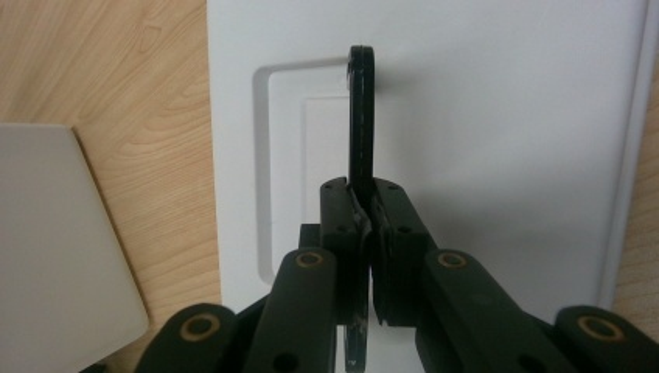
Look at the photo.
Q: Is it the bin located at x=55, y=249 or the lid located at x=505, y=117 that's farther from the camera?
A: The bin.
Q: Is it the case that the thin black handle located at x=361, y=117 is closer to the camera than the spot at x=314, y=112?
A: Yes.
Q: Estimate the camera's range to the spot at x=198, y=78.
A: Around 22.3 centimetres.
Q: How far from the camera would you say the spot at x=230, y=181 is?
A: Around 18.2 centimetres.
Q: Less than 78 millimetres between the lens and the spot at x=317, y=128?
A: No.
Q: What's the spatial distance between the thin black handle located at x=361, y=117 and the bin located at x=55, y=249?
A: Around 29.5 centimetres.
